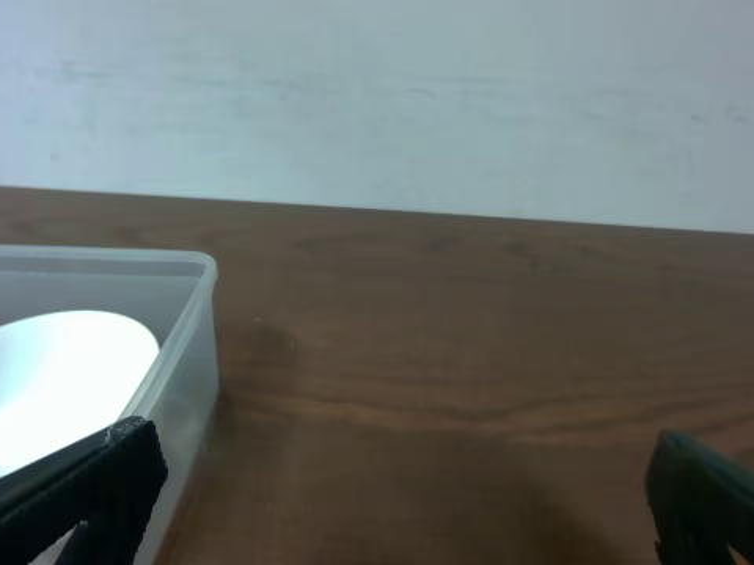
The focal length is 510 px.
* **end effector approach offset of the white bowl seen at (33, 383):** 15.5 centimeters
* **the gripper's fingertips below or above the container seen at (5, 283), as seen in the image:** below
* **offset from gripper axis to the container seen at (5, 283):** left: 23.6 centimeters; down: 5.6 centimeters
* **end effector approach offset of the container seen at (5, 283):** 20.1 centimeters
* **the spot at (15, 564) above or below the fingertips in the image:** below
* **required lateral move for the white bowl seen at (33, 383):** left
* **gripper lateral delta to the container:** left: 23.6 centimeters
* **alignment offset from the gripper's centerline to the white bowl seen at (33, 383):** left: 20.0 centimeters; down: 9.5 centimeters
